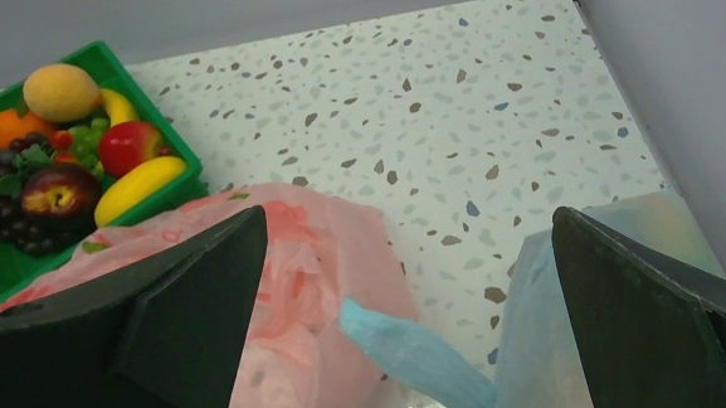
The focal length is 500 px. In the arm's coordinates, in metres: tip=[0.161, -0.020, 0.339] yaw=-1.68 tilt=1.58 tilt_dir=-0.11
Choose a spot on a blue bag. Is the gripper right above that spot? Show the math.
Blue bag: at (539, 354)
Where the gripper would land: (462, 396)
Error right in the picture ≈ 0.047 m
Error up in the picture ≈ 0.016 m
Picture right, in the arm's axes = (cos(yaw), sin(yaw)) = (cos(-1.68), sin(-1.68)) = (-0.109, -0.994)
Picture up, in the arm's axes = (-sin(yaw), cos(yaw)) = (0.994, -0.109)
Move = error right × picture right + error up × picture up = 0.047 × (-0.109, -0.994) + 0.016 × (0.994, -0.109) = (0.011, -0.048) m
Target = tip + move = (0.161, -0.020) + (0.011, -0.048) = (0.172, -0.068) m
Distance to move = √(0.011² + (-0.048)²) = 0.049 m
Lined up (within 0.02 m)? 0.049 ≥ 0.02, so no
